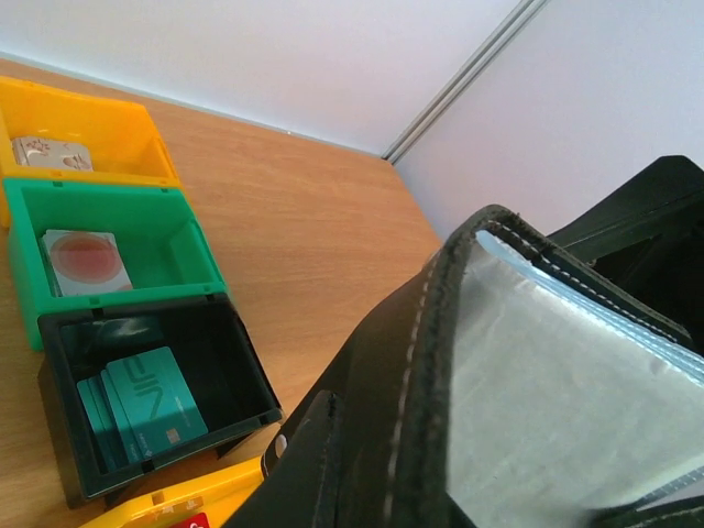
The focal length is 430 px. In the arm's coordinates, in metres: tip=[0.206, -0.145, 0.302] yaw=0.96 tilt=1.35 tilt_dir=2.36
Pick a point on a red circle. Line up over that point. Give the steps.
Red circle: pixel (84, 257)
Where the gripper would land: below the image
Gap right in the image ≈ -0.093 m
Gap up in the image ≈ 0.220 m
Image right, in the arm's axes = (cos(yaw), sin(yaw)) = (cos(0.96), sin(0.96)) = (0.574, 0.819)
Image up, in the arm's axes = (-sin(yaw), cos(yaw)) = (-0.819, 0.574)
Move = gap right × image right + gap up × image up = -0.093 × (0.574, 0.819) + 0.220 × (-0.819, 0.574) = (-0.234, 0.050) m
Target = tip + move = (0.206, -0.145) + (-0.234, 0.050) = (-0.028, -0.095) m
Distance to move = √((-0.234)² + 0.050²) = 0.239 m
Lined up already (within 0.02 m)? 0.239 ≥ 0.02, so no
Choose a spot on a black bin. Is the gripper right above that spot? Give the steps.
Black bin: pixel (201, 329)
Where the gripper would land: below the image
Gap right in the image ≈ 0.022 m
Gap up in the image ≈ 0.204 m
Image right, in the arm's axes = (cos(yaw), sin(yaw)) = (cos(0.96), sin(0.96)) = (0.574, 0.819)
Image up, in the arm's axes = (-sin(yaw), cos(yaw)) = (-0.819, 0.574)
Move = gap right × image right + gap up × image up = 0.022 × (0.574, 0.819) + 0.204 × (-0.819, 0.574) = (-0.154, 0.135) m
Target = tip + move = (0.206, -0.145) + (-0.154, 0.135) = (0.052, -0.010) m
Distance to move = √((-0.154)² + 0.135²) = 0.205 m
Lined up (within 0.02 m)? 0.205 ≥ 0.02, so no
